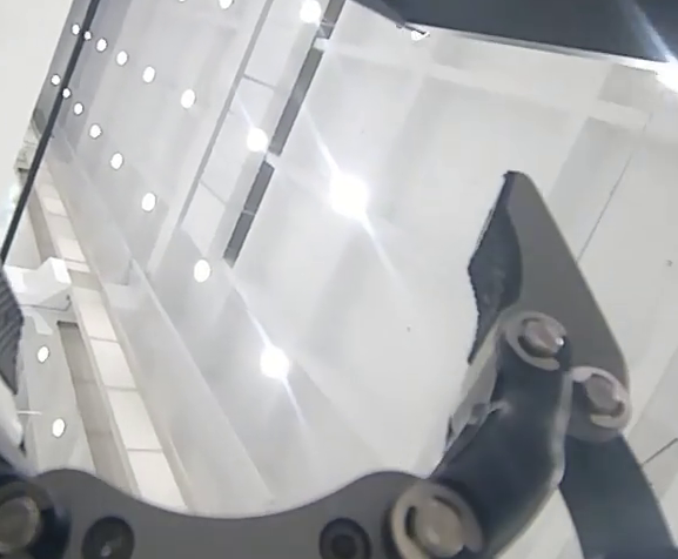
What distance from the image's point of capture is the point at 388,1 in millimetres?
505

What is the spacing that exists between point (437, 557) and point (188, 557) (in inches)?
1.01

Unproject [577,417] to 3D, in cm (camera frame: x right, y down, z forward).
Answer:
(3.3, 1.9, 9.3)

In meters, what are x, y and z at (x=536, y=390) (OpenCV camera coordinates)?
(0.026, 0.015, 0.088)

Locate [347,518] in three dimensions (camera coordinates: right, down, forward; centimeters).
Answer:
(0.0, 2.6, 6.9)

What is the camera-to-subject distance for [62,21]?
1.85 m

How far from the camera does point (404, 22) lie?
20.37 inches

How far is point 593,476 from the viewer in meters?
0.09

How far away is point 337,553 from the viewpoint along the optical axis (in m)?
0.07

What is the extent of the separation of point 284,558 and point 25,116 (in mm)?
2328

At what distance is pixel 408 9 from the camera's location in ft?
1.68

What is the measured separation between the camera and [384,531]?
69mm

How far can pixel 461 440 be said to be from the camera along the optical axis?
84mm

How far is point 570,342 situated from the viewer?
0.308 feet
